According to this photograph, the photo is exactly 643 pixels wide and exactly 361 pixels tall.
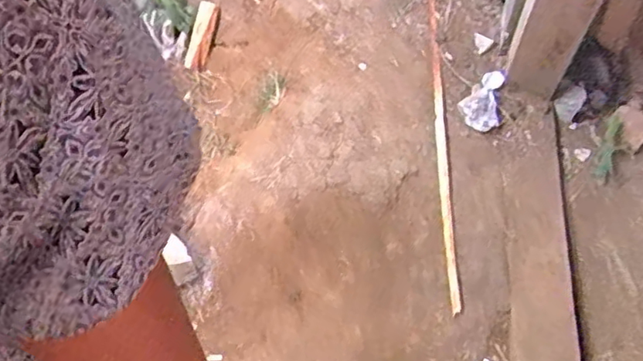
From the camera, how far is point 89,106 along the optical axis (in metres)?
0.22

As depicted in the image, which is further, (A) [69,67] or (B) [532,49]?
(B) [532,49]

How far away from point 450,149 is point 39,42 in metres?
1.24

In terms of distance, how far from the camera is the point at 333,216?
115.9cm

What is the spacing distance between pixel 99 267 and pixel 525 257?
1.05 metres

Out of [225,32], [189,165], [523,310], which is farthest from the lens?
[225,32]

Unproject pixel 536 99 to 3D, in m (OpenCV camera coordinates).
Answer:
(0.538, -0.204, 1.476)

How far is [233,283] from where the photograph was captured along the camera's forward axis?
126.0 centimetres

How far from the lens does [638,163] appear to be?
55.84 inches

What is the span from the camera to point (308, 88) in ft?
4.26

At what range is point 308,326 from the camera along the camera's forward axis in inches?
46.22

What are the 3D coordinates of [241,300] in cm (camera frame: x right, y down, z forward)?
(-17.0, 25.5, 125.4)

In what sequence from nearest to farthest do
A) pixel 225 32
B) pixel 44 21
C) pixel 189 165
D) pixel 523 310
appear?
pixel 44 21, pixel 189 165, pixel 523 310, pixel 225 32

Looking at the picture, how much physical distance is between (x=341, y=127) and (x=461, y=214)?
1.029ft

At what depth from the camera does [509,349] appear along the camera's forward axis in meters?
1.18

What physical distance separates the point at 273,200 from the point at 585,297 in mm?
724

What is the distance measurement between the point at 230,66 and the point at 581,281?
0.96 m

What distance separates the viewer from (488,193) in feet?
4.09

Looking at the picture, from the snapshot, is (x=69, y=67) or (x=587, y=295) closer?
(x=69, y=67)

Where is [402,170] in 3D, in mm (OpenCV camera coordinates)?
(168, -22, 1232)

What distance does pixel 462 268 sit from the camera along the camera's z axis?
4.054 feet

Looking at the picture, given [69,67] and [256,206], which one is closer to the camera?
[69,67]

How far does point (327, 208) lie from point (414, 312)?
274 mm
